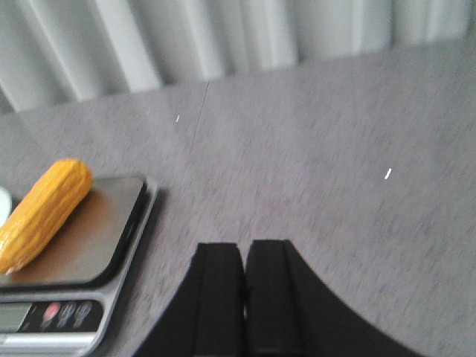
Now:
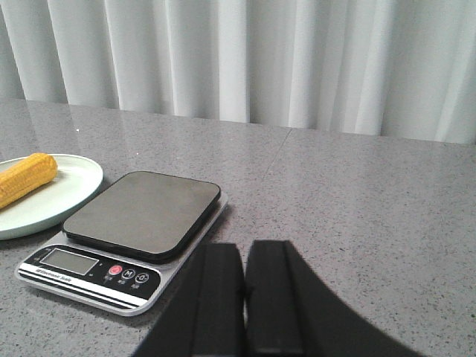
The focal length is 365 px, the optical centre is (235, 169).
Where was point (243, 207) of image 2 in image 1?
[178, 186]
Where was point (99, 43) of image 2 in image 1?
out of view
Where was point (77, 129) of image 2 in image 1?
out of view
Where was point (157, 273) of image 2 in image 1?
[97, 301]
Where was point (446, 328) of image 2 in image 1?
[404, 253]
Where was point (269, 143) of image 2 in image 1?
[190, 104]
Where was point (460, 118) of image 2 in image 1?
[371, 23]
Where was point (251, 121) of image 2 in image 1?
[164, 84]
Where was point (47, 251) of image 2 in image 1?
out of view
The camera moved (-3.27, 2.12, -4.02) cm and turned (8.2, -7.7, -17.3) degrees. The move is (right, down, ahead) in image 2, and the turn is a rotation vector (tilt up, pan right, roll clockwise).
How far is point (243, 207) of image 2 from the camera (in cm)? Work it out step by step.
Same point in image 1: (178, 186)
Lens distortion: small
Without the rotation = (178, 186) rotated by (-8.2, 7.7, 17.3) degrees = (216, 227)
Disparity in x = 216 - 243 = -27 px
Pixels from centre = 216 - 235 = -19 px
Depth = (focal length * move right - pixels from centre * move ahead) / disparity = (365 * (-3.27) - (-19) * (-4.02)) / (-27) = (-1193.55 - 76.38) / (-27) = -1269.93 / (-27) = 47.0 cm
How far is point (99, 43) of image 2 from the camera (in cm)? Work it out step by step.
Same point in image 1: out of view, so can't triangulate
Estimated depth ~ 83.0 cm
